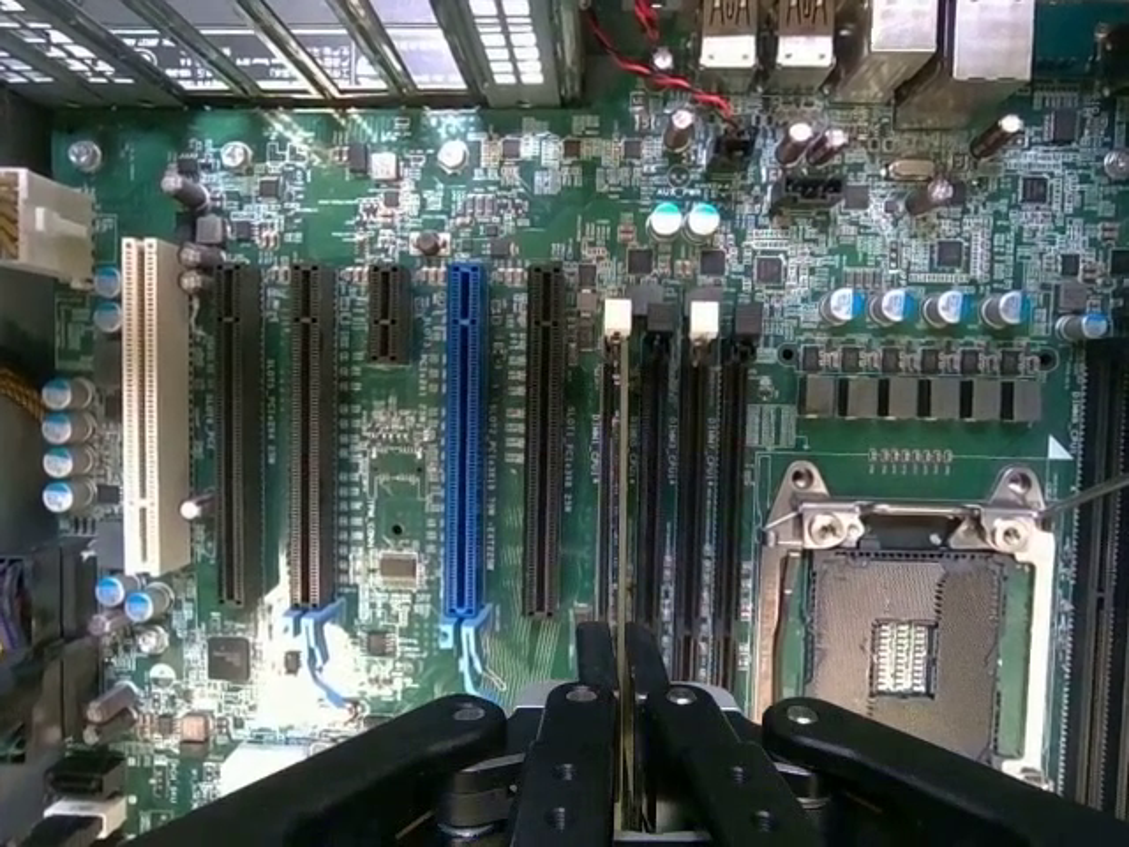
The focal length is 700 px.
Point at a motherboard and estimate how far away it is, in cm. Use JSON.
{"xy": [487, 380], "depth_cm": 18.5}
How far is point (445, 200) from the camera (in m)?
0.18
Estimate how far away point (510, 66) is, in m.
0.16
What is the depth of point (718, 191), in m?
0.18
